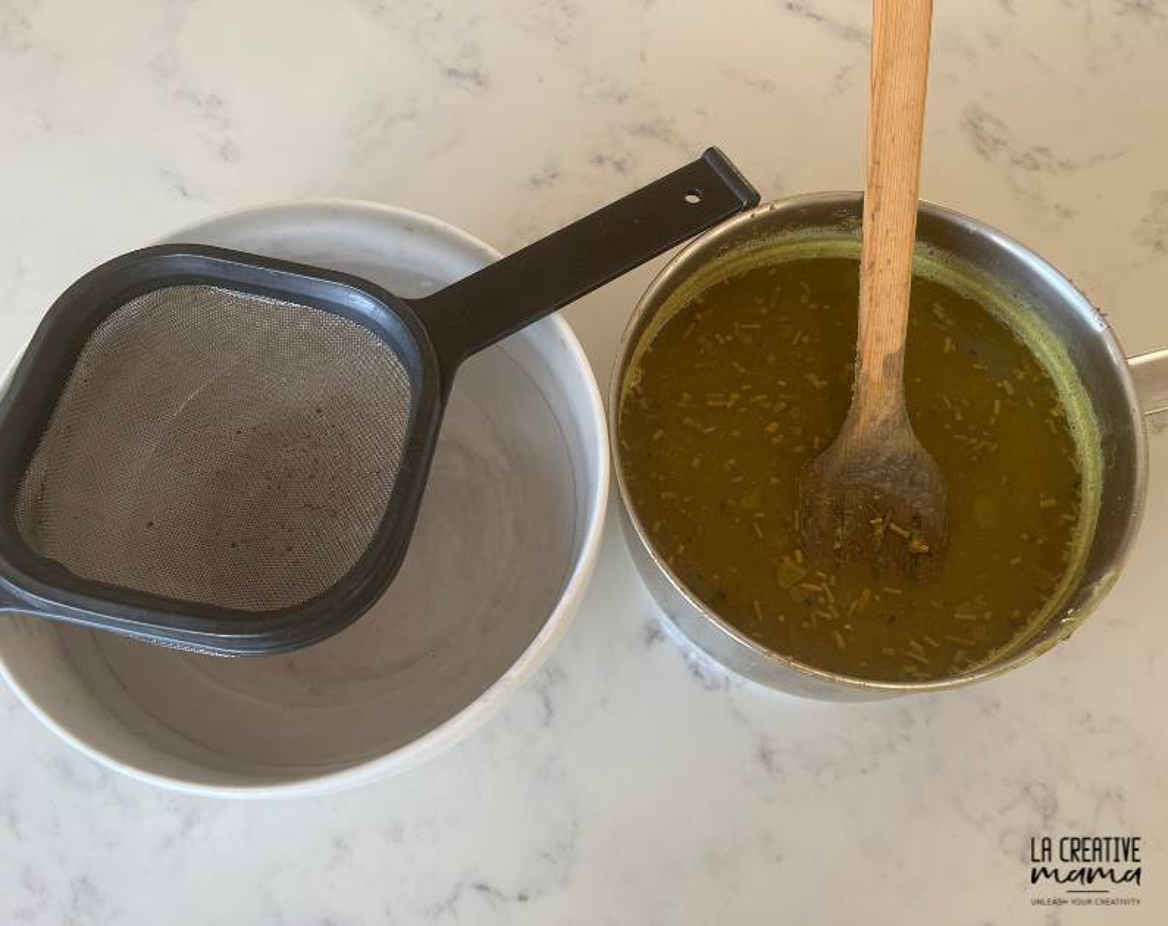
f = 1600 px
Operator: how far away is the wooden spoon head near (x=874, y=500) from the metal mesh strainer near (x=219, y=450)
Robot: around 23.1 cm
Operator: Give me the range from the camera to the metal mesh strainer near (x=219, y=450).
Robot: around 57.0 cm
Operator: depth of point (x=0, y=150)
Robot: around 62.9 cm
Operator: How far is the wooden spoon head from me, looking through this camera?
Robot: around 54.6 cm
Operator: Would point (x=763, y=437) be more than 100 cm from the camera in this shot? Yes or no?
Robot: no
